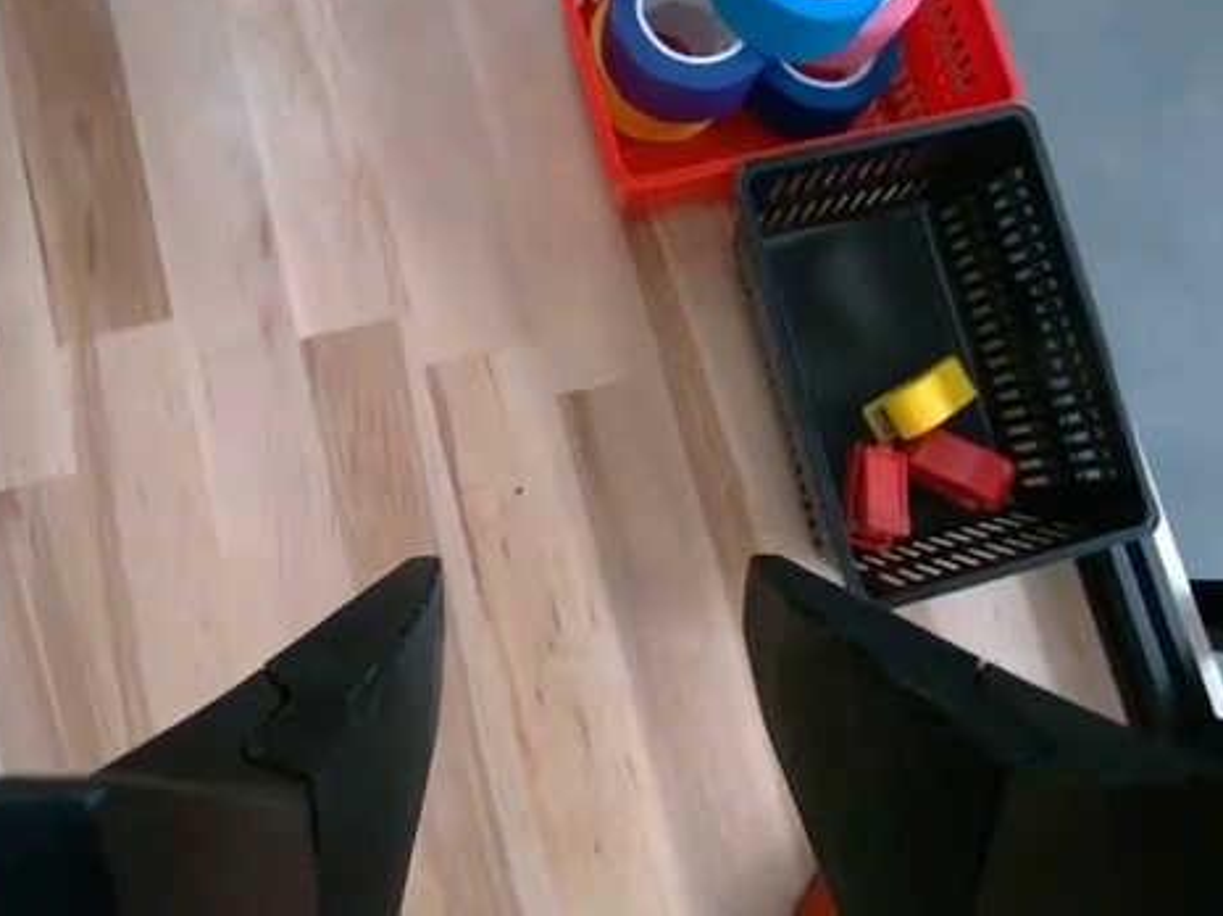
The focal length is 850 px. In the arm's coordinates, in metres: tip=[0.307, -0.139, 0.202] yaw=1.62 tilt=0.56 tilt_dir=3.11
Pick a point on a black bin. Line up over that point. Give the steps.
Black bin: at (848, 306)
Going straight down, the gripper lands at: (527, 605)
Gap right in the picture ≈ 0.127 m
Gap up in the picture ≈ 0.117 m
Picture right, in the arm's axes = (cos(yaw), sin(yaw)) = (cos(1.62), sin(1.62)) = (-0.049, 0.999)
Picture up, in the arm's axes = (-sin(yaw), cos(yaw)) = (-0.999, -0.049)
Move = gap right × picture right + gap up × picture up = 0.127 × (-0.049, 0.999) + 0.117 × (-0.999, -0.049) = (-0.123, 0.121) m
New position = tip + move = (0.307, -0.139) + (-0.123, 0.121) = (0.184, -0.018) m
Length of the move = √((-0.123)² + 0.121²) = 0.173 m
Lined up already (within 0.02 m)? 0.173 ≥ 0.02, so no
